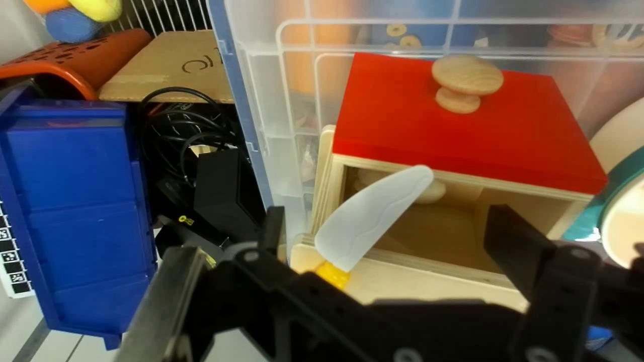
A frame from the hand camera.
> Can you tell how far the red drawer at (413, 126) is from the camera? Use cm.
I'd say 17.3 centimetres.
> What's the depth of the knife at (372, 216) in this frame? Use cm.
The camera is 16.8 centimetres from the knife at (372, 216).
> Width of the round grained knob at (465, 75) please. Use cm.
Probably around 2.8 centimetres.
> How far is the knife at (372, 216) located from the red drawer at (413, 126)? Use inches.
Around 1.8 inches.
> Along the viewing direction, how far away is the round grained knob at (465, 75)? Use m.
I'd estimate 0.169 metres.
